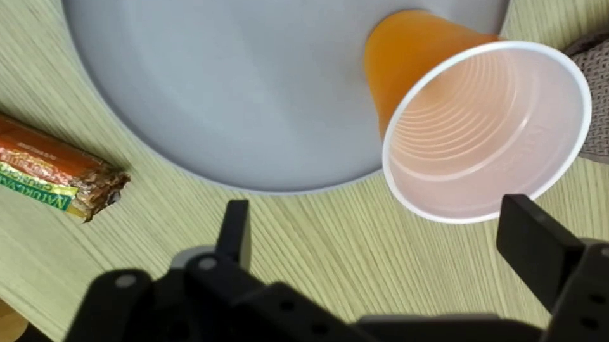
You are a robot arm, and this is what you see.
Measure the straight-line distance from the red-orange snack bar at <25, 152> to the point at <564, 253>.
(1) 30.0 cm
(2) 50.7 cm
1
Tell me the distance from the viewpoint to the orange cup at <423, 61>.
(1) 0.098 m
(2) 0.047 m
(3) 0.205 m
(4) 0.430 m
3
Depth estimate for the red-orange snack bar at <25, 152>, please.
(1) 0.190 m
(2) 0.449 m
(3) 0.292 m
3
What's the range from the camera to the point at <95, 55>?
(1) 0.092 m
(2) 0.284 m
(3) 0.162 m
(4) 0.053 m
2
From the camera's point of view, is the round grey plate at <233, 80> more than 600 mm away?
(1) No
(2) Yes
1
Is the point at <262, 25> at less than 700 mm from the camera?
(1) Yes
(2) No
1
